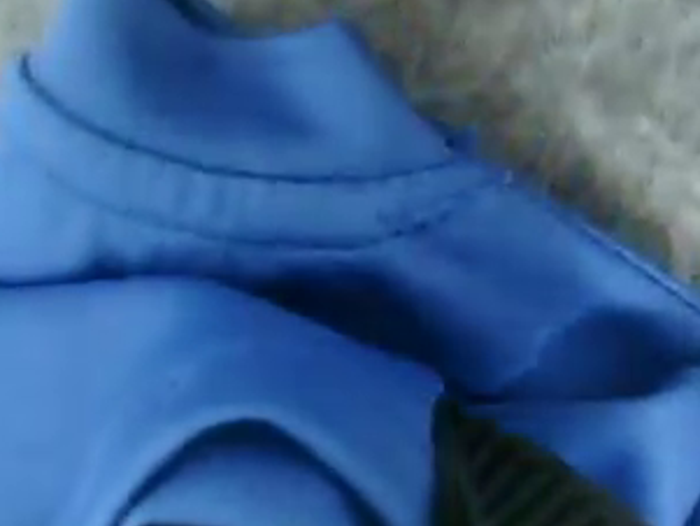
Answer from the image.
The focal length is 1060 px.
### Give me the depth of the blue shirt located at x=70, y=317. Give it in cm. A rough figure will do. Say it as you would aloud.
Eleven centimetres

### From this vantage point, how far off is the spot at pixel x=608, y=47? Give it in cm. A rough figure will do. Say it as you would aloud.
Ten centimetres

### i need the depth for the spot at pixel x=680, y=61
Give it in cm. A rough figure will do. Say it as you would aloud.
Ten centimetres

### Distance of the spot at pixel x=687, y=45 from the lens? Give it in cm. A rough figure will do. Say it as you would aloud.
Ten centimetres

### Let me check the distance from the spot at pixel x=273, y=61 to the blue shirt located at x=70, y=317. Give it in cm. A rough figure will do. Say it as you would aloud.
Three centimetres

